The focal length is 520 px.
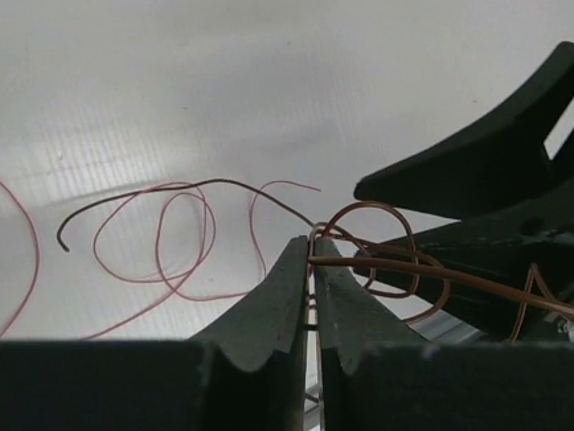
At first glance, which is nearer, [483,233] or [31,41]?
[483,233]

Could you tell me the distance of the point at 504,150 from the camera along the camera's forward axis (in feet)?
0.746

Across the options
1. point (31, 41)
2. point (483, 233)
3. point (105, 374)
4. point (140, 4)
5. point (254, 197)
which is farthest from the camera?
point (254, 197)

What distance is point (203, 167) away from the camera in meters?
0.365

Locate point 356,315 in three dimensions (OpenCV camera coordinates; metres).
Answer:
(0.011, 0.017, 0.090)

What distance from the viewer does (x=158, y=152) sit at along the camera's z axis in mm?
350

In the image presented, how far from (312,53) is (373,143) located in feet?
0.296

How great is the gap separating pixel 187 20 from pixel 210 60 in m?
0.031

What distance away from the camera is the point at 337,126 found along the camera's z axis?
1.364 ft

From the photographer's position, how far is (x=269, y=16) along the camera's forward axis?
38.6 centimetres

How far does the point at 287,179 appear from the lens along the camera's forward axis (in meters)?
0.396

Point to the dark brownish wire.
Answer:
(419, 267)

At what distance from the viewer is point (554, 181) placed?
22.8 centimetres

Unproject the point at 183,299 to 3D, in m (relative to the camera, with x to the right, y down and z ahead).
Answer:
(-0.073, 0.058, 0.364)

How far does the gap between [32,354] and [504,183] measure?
235mm

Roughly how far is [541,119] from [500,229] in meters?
0.066

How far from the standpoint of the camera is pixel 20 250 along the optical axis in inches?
12.39

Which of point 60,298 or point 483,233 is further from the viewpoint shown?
point 60,298
